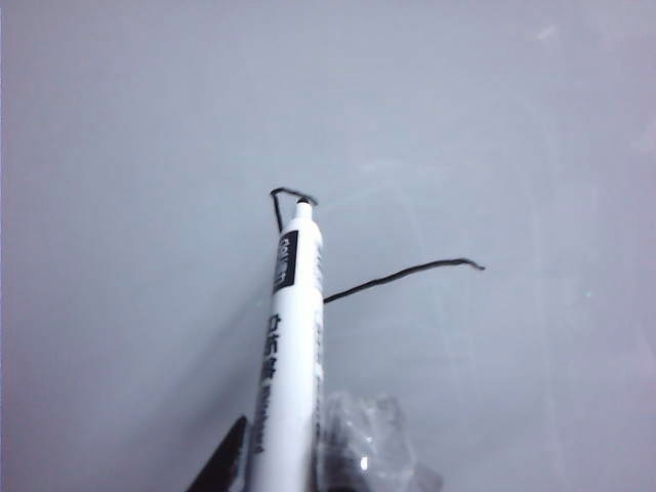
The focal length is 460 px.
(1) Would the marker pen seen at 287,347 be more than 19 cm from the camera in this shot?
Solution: no
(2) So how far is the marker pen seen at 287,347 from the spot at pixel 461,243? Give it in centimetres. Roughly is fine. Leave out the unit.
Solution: 11
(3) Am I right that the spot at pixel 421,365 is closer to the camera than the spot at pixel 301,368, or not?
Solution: no
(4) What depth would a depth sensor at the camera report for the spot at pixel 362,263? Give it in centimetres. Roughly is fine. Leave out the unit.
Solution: 21
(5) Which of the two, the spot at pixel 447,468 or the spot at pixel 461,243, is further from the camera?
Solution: spot at pixel 447,468
